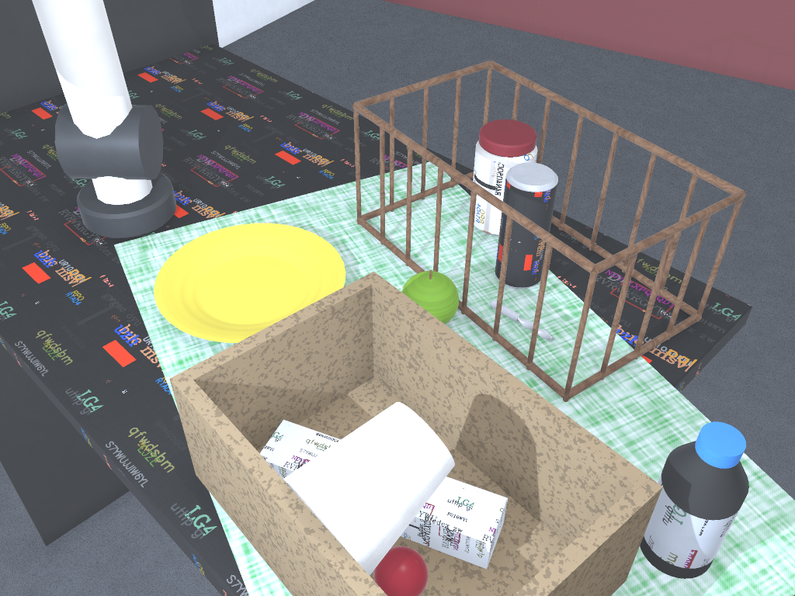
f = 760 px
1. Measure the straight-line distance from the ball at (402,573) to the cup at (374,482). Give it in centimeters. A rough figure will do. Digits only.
11
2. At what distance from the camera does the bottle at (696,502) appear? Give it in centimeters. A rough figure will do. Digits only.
52
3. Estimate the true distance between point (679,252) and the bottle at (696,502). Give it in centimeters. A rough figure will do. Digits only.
209
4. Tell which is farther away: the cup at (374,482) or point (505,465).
point (505,465)
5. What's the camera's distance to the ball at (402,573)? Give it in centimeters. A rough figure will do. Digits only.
54
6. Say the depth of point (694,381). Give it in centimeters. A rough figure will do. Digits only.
203
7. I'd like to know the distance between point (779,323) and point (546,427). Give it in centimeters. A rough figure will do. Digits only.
194
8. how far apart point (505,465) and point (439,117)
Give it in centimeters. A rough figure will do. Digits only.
270
